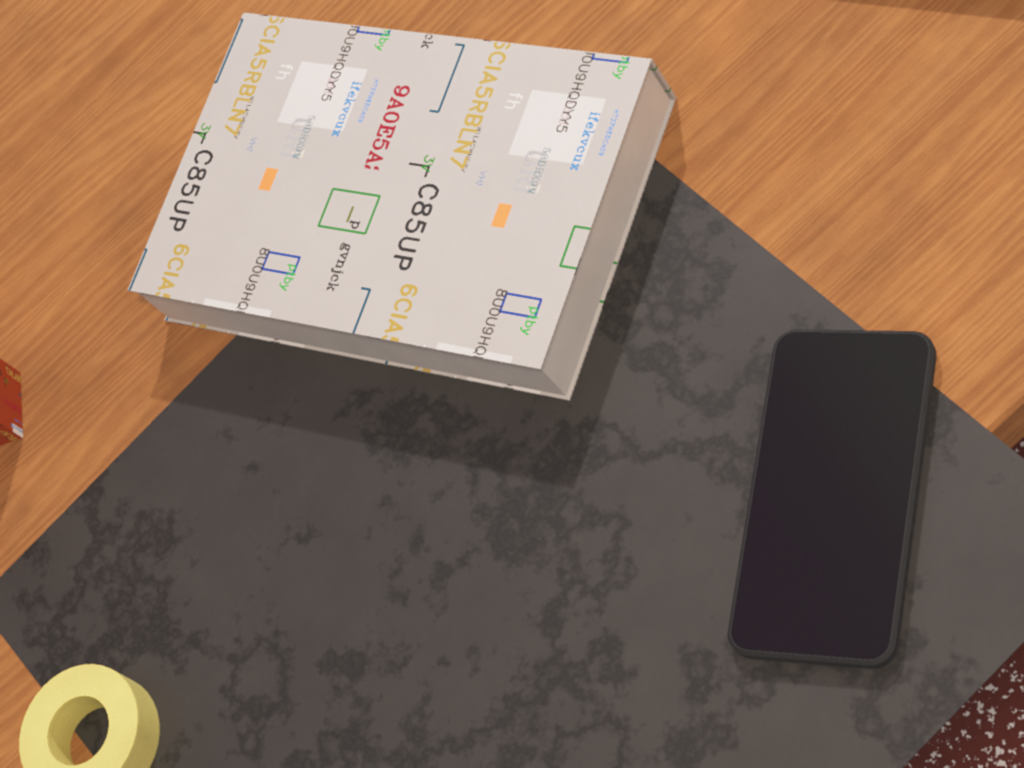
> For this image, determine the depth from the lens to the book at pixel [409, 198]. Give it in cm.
The camera sees the book at pixel [409, 198] at a depth of 102.5 cm.
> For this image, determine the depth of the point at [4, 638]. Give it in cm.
The camera sees the point at [4, 638] at a depth of 105.9 cm.
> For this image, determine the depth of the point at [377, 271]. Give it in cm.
The camera sees the point at [377, 271] at a depth of 101.6 cm.
